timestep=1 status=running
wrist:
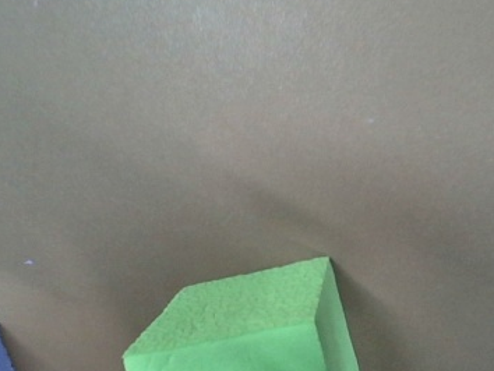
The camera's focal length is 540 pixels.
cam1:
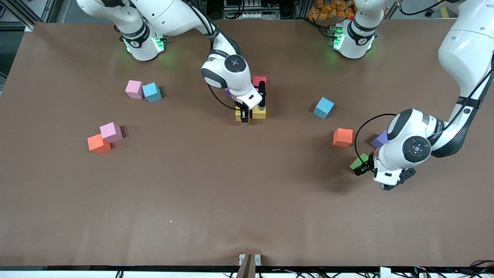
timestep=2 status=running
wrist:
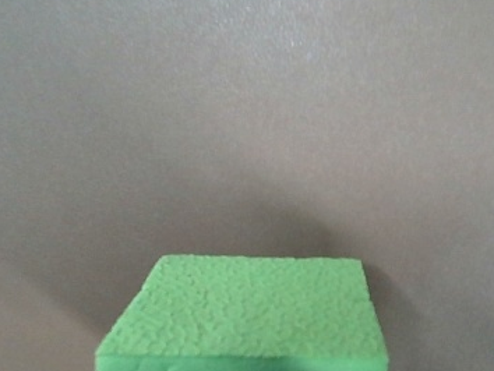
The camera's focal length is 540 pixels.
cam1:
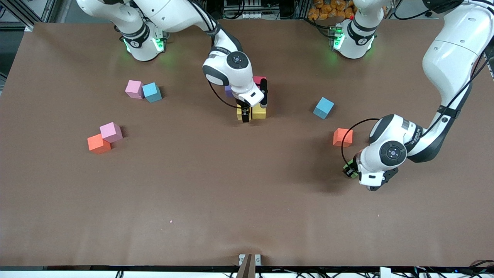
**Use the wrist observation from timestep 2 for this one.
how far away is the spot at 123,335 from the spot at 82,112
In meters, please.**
about 0.10 m

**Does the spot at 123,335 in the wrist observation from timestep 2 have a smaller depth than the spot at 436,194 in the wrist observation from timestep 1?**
yes

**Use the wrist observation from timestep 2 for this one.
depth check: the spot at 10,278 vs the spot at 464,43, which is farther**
the spot at 10,278

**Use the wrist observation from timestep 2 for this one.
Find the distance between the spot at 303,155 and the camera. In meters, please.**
about 0.18 m

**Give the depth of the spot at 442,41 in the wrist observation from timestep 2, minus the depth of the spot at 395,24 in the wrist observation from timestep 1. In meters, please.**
-0.03 m

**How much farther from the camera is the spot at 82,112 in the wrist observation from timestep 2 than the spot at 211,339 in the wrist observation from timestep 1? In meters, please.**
0.04 m

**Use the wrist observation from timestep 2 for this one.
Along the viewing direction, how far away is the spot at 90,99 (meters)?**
about 0.19 m

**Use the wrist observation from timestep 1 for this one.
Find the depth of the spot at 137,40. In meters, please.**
about 0.21 m

